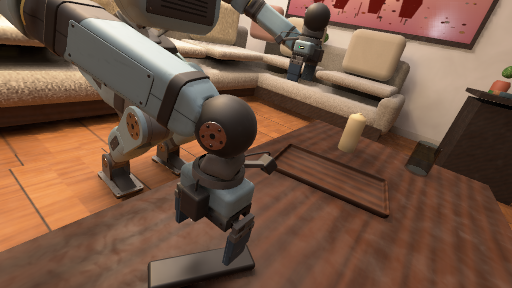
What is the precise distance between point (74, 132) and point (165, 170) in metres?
0.693

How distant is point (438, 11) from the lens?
98.97 inches

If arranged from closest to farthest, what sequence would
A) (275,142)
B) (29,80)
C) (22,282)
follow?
1. (22,282)
2. (275,142)
3. (29,80)

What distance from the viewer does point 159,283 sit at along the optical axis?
34.1cm

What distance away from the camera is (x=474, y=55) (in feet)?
8.077

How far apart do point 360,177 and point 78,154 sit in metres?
1.418

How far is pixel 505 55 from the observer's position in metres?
2.335

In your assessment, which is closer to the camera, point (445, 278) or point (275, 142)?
point (445, 278)

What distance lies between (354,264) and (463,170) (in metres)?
2.102

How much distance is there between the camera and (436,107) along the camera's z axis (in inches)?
108.09

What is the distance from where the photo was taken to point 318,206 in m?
0.610

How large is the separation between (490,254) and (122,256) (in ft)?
2.704

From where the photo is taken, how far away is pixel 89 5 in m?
0.288

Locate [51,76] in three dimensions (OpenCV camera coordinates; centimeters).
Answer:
(-116.4, -38.4, 133.6)

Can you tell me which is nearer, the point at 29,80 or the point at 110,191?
the point at 110,191

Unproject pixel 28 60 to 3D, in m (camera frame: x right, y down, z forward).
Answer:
(-1.383, -0.508, 1.427)

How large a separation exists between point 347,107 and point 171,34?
6.544 ft

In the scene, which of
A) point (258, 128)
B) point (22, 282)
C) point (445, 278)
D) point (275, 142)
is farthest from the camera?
point (258, 128)

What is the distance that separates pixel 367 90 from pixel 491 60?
4.389 feet

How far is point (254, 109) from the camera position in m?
2.733

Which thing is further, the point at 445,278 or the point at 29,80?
the point at 29,80

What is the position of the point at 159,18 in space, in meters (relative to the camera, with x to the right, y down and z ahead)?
(-0.321, -0.417, 0.780)

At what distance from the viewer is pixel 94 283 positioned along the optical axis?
337 millimetres
